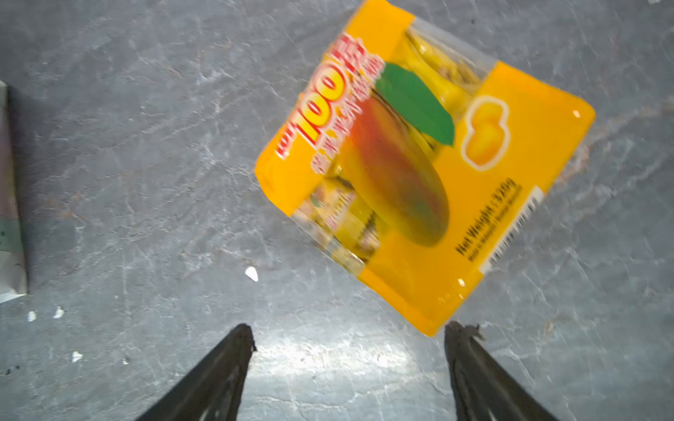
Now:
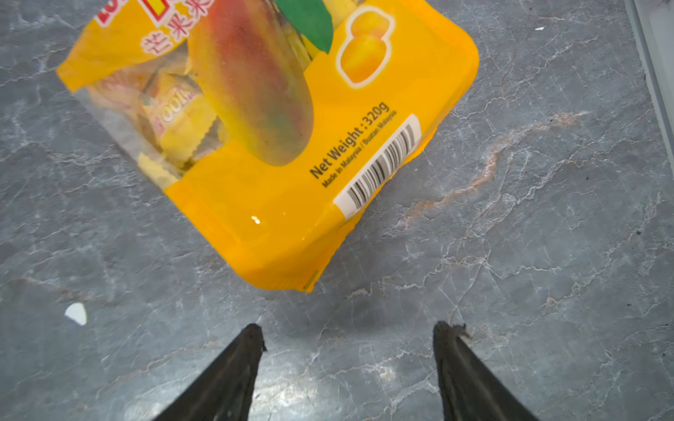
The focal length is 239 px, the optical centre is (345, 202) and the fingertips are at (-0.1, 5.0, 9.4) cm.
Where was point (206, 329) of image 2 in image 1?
[331, 291]
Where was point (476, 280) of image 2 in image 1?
[562, 268]
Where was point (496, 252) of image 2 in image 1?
[586, 243]
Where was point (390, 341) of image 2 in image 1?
[475, 313]
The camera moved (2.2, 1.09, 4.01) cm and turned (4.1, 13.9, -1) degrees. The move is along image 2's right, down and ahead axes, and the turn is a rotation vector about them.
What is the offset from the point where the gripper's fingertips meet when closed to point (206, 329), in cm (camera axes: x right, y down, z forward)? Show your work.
Same point in image 1: (331, 291)
Lens distortion: small
Corrected for the turn = (331, 291) rotated by (-4.1, -13.9, 1) degrees = (267, 315)
Parallax in x = 267 - 206 = 61 px
Pixels from centre = 267 - 345 = -78 px
Depth = (focal length * move right - pixels from centre * move ahead) / parallax = (239 * 2.2 - (-78) * 4.01) / 61 = (525.8 - (-312.78)) / 61 = 838.58 / 61 = 13.7 cm
Right of the camera: about -8.0 cm
Down from the camera: about 6.8 cm
From the fingertips = (right, down, depth) - fingertips = (-8.0, 6.8, 13.7) - (-0.1, 5.0, 9.4) = (-7.9, 1.8, 4.3) cm
Would the fingertips close on that exact spot? no
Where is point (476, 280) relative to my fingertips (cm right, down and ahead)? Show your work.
Same point in image 1: (562, 268)
Lens distortion: small
Corrected for the turn = (562, 268) rotated by (-4.1, -13.9, 1) degrees = (476, 277)
Parallax in y = 277 - 280 = -3 px, too small to triangulate
Depth by eye: about 15.9 cm
Right of the camera: about 8.7 cm
Down from the camera: about 4.9 cm
From the fingertips = (right, down, depth) - fingertips = (8.7, 4.9, 15.9) - (-0.1, 5.0, 9.4) = (8.8, -0.1, 6.5) cm
Would the fingertips close on that exact spot? no
